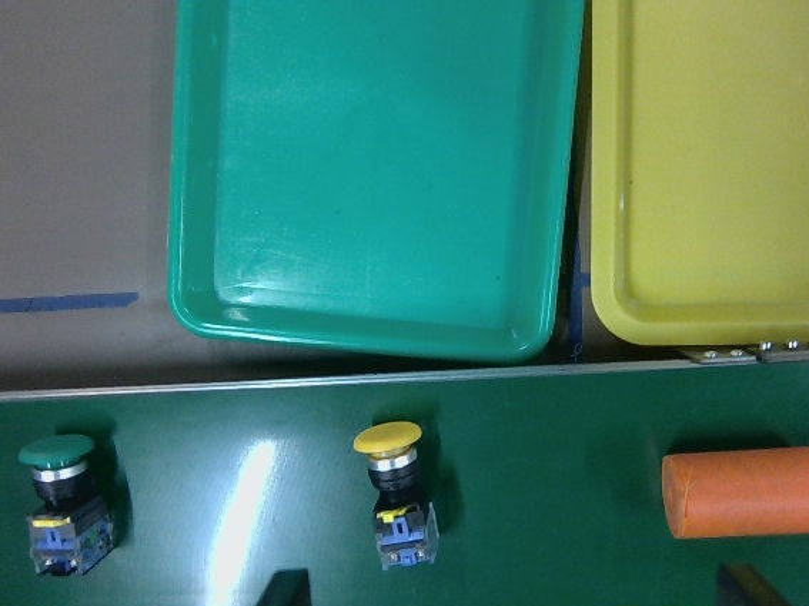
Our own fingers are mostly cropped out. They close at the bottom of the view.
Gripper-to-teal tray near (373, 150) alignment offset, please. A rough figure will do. Left: 7cm, then up: 15cm
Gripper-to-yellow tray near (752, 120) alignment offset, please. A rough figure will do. Right: 17cm, then up: 17cm
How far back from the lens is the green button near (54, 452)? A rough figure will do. 39cm
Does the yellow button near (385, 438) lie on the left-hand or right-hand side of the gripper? Left
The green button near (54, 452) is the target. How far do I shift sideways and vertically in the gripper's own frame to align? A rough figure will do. Left: 25cm, then down: 3cm
